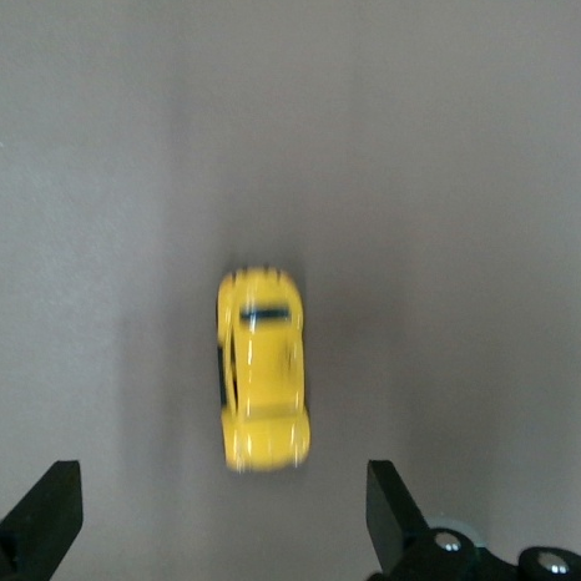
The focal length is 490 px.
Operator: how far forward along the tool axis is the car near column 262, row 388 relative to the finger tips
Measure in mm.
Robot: 62 mm
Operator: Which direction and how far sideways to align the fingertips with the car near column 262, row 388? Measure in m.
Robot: 0.013 m to the right
